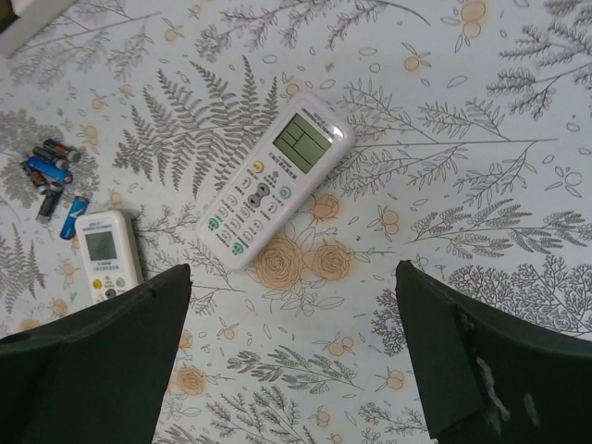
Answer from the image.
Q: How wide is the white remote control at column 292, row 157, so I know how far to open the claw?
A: 48 mm
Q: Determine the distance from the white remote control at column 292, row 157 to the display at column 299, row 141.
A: 11 mm
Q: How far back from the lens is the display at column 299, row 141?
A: 233 mm
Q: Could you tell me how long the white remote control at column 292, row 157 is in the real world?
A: 128 mm
